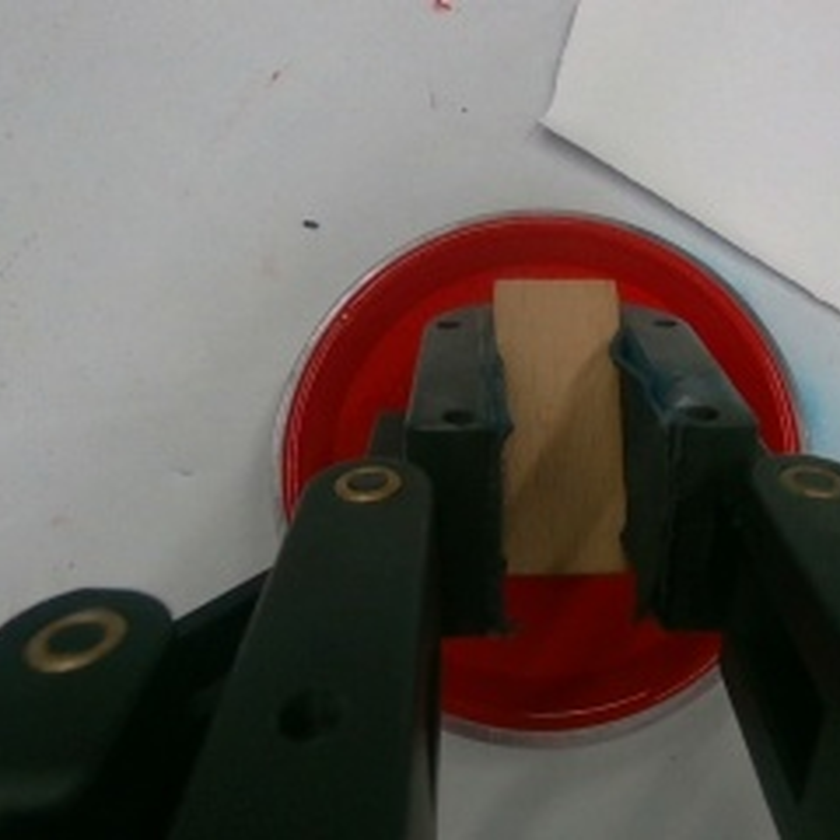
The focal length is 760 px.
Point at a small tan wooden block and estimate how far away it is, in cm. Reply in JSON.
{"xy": [554, 313], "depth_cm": 9.7}
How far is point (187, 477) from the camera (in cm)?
12.6
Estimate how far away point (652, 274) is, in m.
0.116
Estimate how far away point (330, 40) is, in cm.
14.1
